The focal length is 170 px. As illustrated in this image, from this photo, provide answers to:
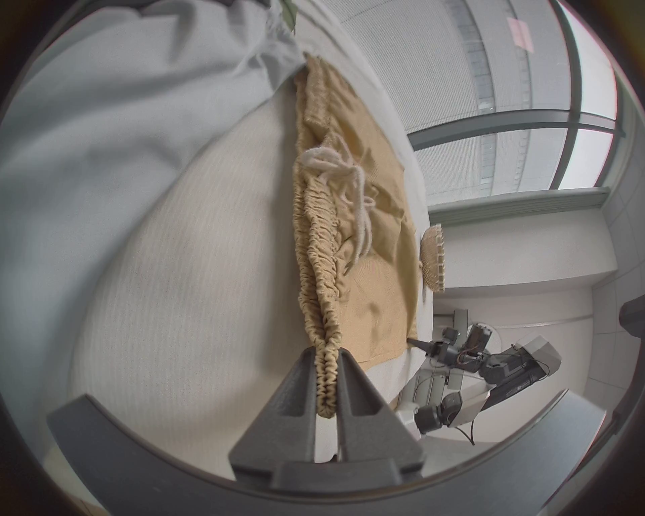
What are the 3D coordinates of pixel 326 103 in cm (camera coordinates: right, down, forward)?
(0.5, -15.8, 14.0)

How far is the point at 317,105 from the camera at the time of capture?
0.432 feet

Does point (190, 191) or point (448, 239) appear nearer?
point (190, 191)

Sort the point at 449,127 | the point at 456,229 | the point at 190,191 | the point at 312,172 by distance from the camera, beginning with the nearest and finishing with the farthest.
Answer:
1. the point at 190,191
2. the point at 312,172
3. the point at 449,127
4. the point at 456,229

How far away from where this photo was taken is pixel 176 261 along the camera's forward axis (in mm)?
67

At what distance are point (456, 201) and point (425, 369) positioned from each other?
212.9 cm

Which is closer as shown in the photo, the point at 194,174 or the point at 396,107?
the point at 194,174

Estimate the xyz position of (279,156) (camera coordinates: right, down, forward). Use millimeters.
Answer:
(-33, -80, 124)

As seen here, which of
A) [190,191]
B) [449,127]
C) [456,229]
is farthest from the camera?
[456,229]

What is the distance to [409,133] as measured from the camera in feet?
3.71

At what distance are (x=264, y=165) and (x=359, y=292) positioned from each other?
154mm

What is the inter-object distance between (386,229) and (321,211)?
0.14m

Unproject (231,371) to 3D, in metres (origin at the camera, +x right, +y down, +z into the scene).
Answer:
(-0.050, 0.063, 0.080)

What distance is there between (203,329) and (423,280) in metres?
0.67

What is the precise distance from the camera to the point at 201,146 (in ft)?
0.22

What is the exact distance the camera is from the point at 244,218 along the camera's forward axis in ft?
0.32

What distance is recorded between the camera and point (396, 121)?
73.5 centimetres

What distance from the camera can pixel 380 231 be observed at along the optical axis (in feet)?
0.70

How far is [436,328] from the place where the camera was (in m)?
2.08

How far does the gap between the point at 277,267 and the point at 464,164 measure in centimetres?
181.3

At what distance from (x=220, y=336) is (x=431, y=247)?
0.63 metres

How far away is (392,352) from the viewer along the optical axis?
26.7cm

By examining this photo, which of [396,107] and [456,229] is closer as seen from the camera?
[396,107]
